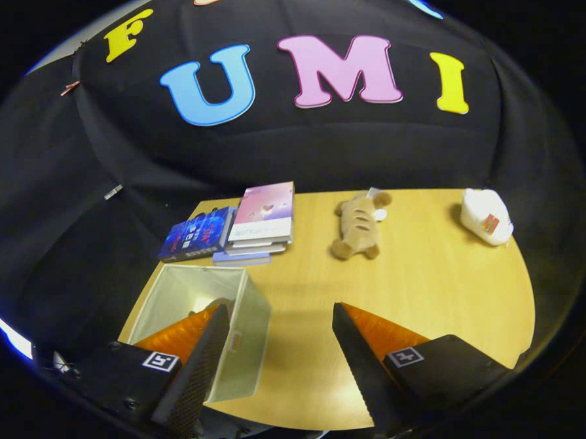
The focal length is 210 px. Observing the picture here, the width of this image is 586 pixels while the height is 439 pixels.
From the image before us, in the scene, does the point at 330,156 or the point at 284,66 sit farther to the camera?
the point at 330,156

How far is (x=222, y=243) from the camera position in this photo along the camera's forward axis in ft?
1.758

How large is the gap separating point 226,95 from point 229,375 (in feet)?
2.661

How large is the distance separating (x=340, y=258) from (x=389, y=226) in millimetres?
175

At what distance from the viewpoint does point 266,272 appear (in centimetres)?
53.2

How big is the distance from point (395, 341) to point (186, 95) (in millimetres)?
852

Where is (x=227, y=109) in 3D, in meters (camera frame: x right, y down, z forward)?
(-0.211, -0.421, 0.602)

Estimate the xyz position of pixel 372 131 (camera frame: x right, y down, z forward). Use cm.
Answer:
(25.7, -32.4, 60.7)

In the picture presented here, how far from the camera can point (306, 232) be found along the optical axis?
24.31 inches

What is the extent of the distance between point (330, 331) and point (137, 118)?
3.464ft

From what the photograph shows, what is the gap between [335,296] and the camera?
42.7 centimetres

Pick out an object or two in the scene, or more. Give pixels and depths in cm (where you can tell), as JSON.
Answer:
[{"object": "white packet", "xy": [486, 216]}, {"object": "tan plush toy", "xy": [357, 226], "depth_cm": 49.5}, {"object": "storage box", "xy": [243, 321], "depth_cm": 29.7}, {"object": "dark blue book", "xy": [197, 235], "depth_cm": 59.9}]

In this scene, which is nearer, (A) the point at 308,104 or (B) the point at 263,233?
(B) the point at 263,233

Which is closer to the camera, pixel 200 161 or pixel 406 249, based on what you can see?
pixel 406 249

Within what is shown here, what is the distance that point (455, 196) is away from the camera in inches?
22.24

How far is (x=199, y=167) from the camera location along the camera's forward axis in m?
0.786

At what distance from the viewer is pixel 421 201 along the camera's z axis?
1.937 feet

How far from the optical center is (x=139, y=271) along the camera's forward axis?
0.816 meters
